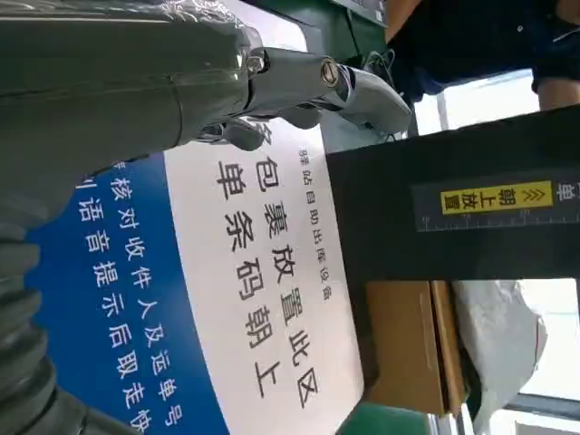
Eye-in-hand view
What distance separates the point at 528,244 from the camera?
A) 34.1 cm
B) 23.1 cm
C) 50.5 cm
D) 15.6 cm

A

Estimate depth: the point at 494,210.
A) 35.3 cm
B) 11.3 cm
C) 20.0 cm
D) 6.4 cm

A

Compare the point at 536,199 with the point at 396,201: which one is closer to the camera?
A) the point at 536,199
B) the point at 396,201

A

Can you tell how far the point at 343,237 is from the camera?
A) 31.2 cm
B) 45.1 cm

B

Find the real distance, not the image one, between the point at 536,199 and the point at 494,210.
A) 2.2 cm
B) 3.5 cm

B

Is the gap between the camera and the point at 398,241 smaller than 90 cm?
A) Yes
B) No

A

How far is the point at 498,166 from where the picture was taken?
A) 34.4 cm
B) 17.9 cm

A

